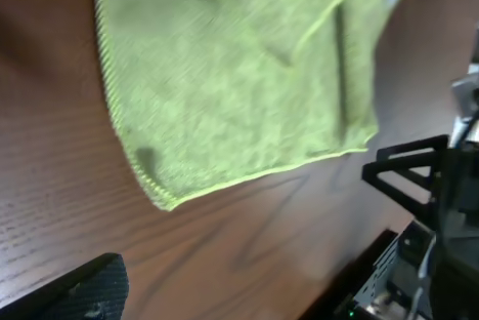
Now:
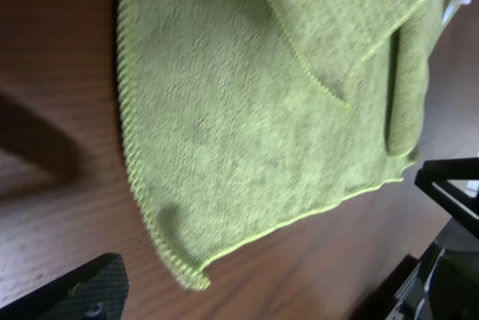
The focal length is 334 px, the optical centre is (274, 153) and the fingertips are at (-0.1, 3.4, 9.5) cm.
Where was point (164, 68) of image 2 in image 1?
[135, 35]
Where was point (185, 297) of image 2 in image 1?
[167, 233]
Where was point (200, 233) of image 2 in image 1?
[173, 175]
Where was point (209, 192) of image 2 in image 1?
[179, 140]
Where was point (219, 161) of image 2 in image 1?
[185, 115]
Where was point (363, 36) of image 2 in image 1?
[305, 15]
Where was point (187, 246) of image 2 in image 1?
[164, 184]
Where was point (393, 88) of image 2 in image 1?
[343, 63]
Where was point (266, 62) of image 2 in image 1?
[219, 35]
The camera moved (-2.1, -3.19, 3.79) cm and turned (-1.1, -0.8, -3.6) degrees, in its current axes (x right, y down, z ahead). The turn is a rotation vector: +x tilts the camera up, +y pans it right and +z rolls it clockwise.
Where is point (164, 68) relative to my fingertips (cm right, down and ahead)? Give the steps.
Same point in image 1: (135, 35)
Lens distortion: small
With the camera's turn undone = (135, 35) rotated by (1.1, 0.8, 3.6) degrees = (147, 20)
Shift in y = 20 - 68 = -48 px
Pixels from centre = 20 - 153 = -133 px
Depth = (focal length × move down - pixels from centre × move ahead) / shift = (334 × (-3.19) - (-133) × 3.79) / (-48) = (-1065.46 - (-504.07)) / (-48) = -561.39 / (-48) = 11.7 cm
Right of the camera = (x - centre x) × depth / focal length = (164 - 274) × 11.7 / 334 = -3.9 cm
Down from the camera = (y - centre y) × depth / focal length = (68 - 153) × 11.7 / 334 = -3.0 cm
From the fingertips = (right, down, depth) - fingertips = (-3.9, -3.0, 11.7) - (-0.1, 3.4, 9.5) = (-3.8, -6.4, 2.2) cm
Between the fingers? no
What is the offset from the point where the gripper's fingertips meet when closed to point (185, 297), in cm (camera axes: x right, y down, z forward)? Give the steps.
Same point in image 1: (167, 233)
Lens distortion: small
With the camera's turn undone = (167, 233) rotated by (1.1, 0.8, 3.6) degrees = (168, 219)
Shift in y = 219 - 297 = -78 px
Pixels from centre = 219 - 153 = 66 px
Depth = (focal length × move down - pixels from centre × move ahead) / shift = (334 × (-3.19) - 66 × 3.79) / (-78) = (-1065.46 - 250.14) / (-78) = -1315.6 / (-78) = 16.9 cm
Right of the camera = (x - centre x) × depth / focal length = (185 - 274) × 16.9 / 334 = -4.5 cm
Down from the camera = (y - centre y) × depth / focal length = (297 - 153) × 16.9 / 334 = 7.3 cm
From the fingertips = (right, down, depth) - fingertips = (-4.5, 7.3, 16.9) - (-0.1, 3.4, 9.5) = (-4.4, 3.9, 7.4) cm
Between the fingers? no
